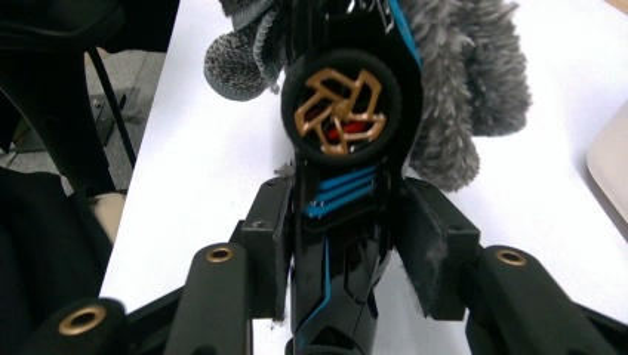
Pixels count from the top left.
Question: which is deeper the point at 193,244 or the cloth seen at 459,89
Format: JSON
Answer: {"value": "point at 193,244"}

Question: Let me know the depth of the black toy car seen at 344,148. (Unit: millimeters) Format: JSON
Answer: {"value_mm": 71}

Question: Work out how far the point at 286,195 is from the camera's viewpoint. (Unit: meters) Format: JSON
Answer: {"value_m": 0.086}

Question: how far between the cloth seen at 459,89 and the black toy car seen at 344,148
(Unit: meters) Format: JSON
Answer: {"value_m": 0.032}

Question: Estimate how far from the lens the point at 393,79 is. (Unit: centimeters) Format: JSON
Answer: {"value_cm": 6.6}

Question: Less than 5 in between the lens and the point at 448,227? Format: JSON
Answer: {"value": true}

